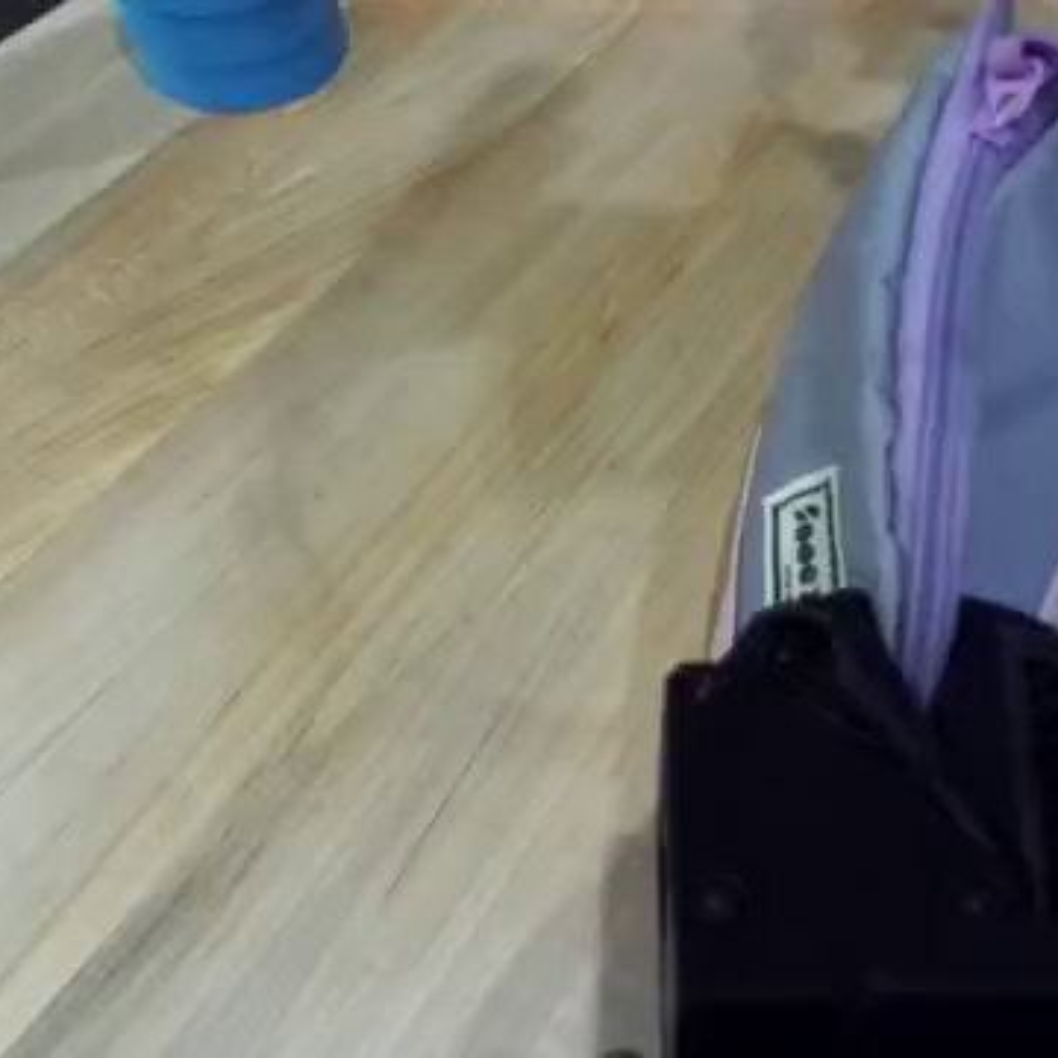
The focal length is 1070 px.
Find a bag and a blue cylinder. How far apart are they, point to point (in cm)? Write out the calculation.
Bag: at (953, 383), depth: about 19.1 cm
Blue cylinder: at (236, 57), depth: about 36.0 cm
Difference across the image: about 23.4 cm
Depth difference = 36.0 - 19.1 = 16.9 cm
Straight-line distance = sqrt(difference across the image^2 + depth difference^2) = sqrt(23.4^2 + 16.9^2) = 28.9 cm
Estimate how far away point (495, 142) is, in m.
0.374
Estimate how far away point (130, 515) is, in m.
0.294
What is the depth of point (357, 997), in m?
0.235
